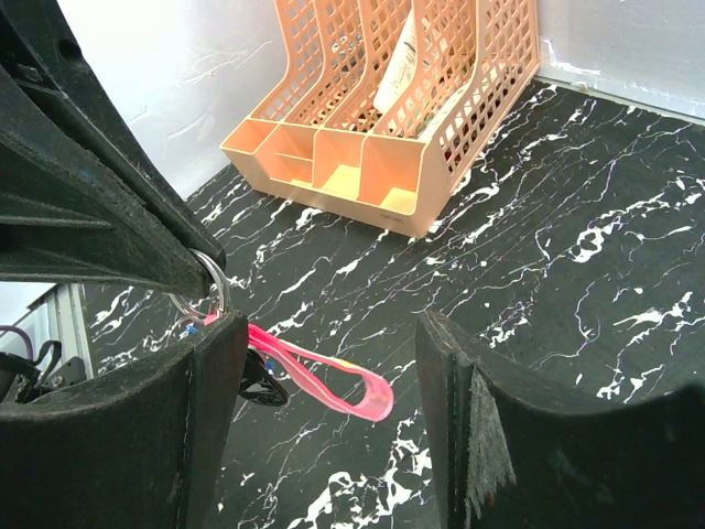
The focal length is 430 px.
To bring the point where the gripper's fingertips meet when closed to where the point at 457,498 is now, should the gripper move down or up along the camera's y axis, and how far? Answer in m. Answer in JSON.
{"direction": "down", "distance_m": 0.036}

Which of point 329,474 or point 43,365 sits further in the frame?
point 43,365

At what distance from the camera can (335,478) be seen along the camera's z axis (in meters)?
0.377

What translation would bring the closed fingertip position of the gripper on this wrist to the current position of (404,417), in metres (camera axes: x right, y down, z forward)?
(0.054, 0.115, 0.235)

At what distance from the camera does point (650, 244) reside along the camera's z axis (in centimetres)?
38.5

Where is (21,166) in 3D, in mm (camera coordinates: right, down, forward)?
(-97, -30, 125)

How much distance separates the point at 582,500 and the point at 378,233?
0.477m

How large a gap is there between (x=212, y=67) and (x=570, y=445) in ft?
2.562

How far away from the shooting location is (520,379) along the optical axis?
0.084 metres

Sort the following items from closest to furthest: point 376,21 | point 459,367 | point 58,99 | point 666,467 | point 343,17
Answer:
1. point 666,467
2. point 459,367
3. point 58,99
4. point 376,21
5. point 343,17

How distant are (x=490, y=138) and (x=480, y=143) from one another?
2.1 cm

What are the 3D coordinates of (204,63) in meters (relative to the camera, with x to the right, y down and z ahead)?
(-0.240, -0.330, 0.692)

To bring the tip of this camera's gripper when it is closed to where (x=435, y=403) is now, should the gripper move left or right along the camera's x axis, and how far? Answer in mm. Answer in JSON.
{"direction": "right", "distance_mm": 31}

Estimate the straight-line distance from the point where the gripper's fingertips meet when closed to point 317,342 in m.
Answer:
0.327

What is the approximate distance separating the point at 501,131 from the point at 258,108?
0.352m

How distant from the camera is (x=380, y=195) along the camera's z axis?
21.42 inches

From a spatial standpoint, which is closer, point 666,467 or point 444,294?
point 666,467

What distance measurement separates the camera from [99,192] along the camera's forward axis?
0.124 metres

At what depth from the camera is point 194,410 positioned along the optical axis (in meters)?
0.097

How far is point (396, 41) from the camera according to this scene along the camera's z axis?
0.595m

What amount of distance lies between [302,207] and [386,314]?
233mm

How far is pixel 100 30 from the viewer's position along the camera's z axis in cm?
60.1

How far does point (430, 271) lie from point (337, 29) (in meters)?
0.394

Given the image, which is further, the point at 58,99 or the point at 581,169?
the point at 581,169

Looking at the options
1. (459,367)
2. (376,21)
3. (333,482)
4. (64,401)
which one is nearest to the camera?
(64,401)

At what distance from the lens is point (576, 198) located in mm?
442

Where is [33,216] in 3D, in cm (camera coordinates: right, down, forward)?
(-9.7, -1.6, 13.0)
